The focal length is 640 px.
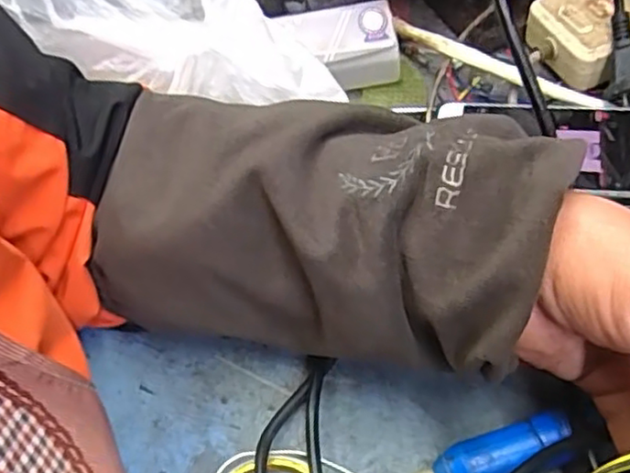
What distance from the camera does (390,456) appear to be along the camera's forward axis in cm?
32.0

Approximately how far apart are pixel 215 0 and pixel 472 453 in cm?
27.4

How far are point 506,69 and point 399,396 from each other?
23.4 cm

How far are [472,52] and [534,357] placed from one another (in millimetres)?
250

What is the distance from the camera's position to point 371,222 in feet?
0.84

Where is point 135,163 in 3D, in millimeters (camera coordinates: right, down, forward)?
(-77, -30, 309)

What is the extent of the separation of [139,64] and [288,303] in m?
0.17

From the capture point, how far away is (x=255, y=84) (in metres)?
0.35

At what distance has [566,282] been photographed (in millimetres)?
226

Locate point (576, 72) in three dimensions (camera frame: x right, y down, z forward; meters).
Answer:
(0.182, -0.111, 0.442)

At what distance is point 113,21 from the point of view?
15.39 inches

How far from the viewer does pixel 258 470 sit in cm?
30.8

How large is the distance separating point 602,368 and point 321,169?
5.96 inches

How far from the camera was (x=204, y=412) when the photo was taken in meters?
0.35

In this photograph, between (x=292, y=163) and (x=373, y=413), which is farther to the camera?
(x=373, y=413)

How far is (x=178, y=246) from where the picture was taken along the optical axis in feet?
0.97

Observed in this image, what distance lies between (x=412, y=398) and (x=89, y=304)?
17.2cm

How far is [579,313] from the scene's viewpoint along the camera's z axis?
8.83 inches

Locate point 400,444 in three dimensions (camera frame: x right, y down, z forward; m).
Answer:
(0.045, 0.109, 0.323)

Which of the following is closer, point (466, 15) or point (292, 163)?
point (292, 163)

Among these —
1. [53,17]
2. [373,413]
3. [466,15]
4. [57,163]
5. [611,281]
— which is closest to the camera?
[611,281]

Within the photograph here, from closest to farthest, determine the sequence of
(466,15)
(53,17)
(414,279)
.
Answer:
(414,279), (53,17), (466,15)

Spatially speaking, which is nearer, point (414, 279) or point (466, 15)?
point (414, 279)
